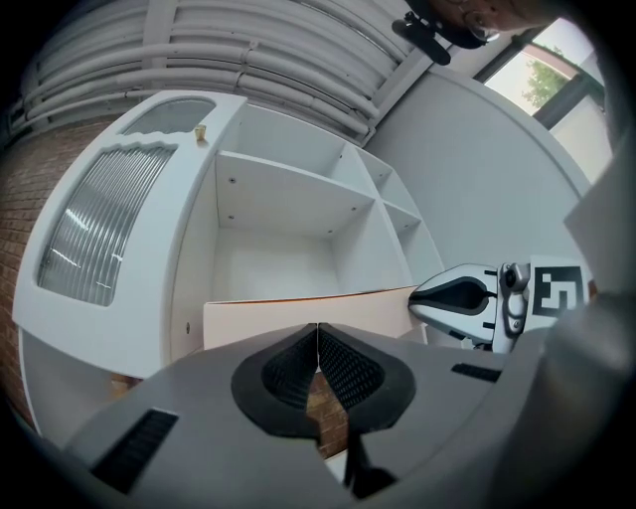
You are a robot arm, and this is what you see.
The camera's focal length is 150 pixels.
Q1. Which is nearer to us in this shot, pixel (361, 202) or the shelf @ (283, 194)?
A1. shelf @ (283, 194)

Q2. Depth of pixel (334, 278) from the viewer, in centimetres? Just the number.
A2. 51.1

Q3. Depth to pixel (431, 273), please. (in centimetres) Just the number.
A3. 47.4

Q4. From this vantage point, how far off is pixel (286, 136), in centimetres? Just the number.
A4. 45.6

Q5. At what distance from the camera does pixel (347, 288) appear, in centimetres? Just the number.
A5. 47.0

